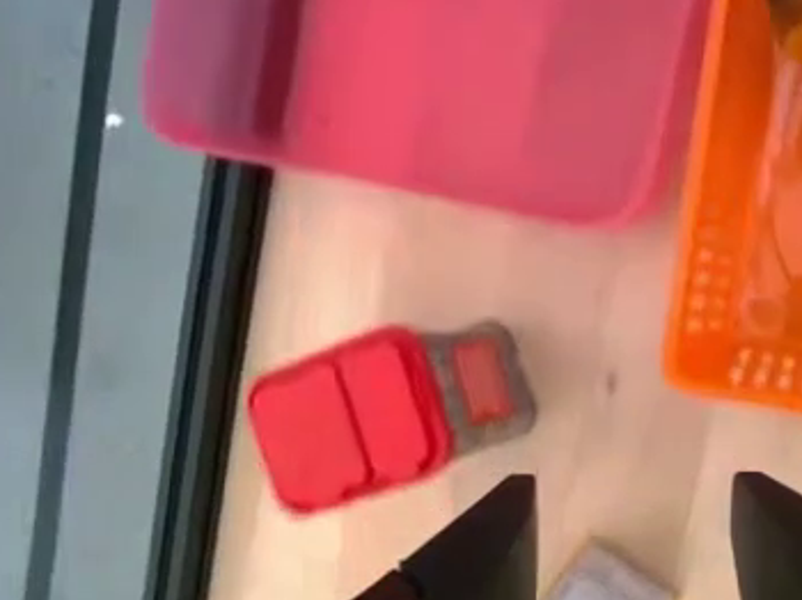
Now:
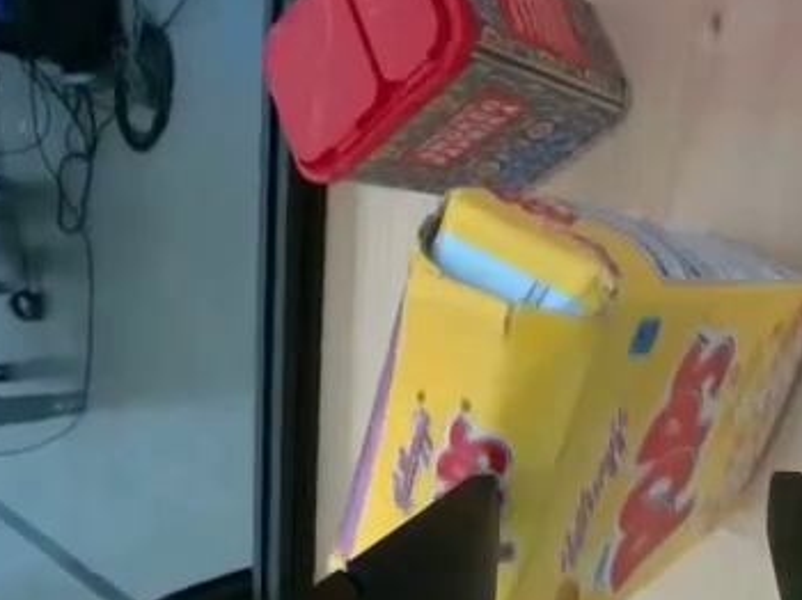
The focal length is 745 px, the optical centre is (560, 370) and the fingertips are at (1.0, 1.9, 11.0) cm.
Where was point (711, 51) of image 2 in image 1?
[606, 402]
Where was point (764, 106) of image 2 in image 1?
[641, 455]
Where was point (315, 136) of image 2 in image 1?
[300, 489]
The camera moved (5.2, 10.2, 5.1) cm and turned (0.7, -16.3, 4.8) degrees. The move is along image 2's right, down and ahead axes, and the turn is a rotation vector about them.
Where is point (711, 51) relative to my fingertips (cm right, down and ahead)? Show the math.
Same point in image 1: (606, 402)
Lens distortion: small
Corrected for the turn = (606, 402) rotated by (-0.7, 16.3, -4.8) degrees = (832, 400)
Parallax in y = 400 - 51 = 349 px
Pixels from centre = 400 - 370 = 30 px
Depth = (focal length * move down - pixels from centre * move ahead) / parallax = (745 * 10.2 - 30 * 5.1) / 349 = (7599 - 153) / 349 = 7446 / 349 = 21.3 cm
Right of the camera = (x - centre x) * depth / focal length = (711 - 560) * 21.3 / 745 = 4.3 cm
Down from the camera = (y - centre y) * depth / focal length = (51 - 370) * 21.3 / 745 = -9.1 cm
From the fingertips = (right, down, depth) - fingertips = (4.3, -9.1, 21.3) - (1.0, 1.9, 11.0) = (3.3, -11.0, 10.3) cm
If I closed now, would that point be between the fingertips? no
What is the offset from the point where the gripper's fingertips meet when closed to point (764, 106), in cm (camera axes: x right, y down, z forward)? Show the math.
Same point in image 1: (641, 455)
Lens distortion: small
Corrected for the turn = (641, 455) rotated by (-0.7, 16.3, -4.8) degrees = (877, 454)
Parallax in y = 454 - 106 = 348 px
Pixels from centre = 454 - 370 = 84 px
Depth = (focal length * move down - pixels from centre * move ahead) / parallax = (745 * 10.2 - 84 * 5.1) / 348 = (7599 - 428.4) / 348 = 7170.6 / 348 = 20.6 cm
Right of the camera = (x - centre x) * depth / focal length = (764 - 560) * 20.6 / 745 = 5.6 cm
Down from the camera = (y - centre y) * depth / focal length = (106 - 370) * 20.6 / 745 = -7.3 cm
From the fingertips = (right, down, depth) - fingertips = (5.6, -7.3, 20.6) - (1.0, 1.9, 11.0) = (4.6, -9.2, 9.6) cm
If I closed now, would that point be between the fingertips? no
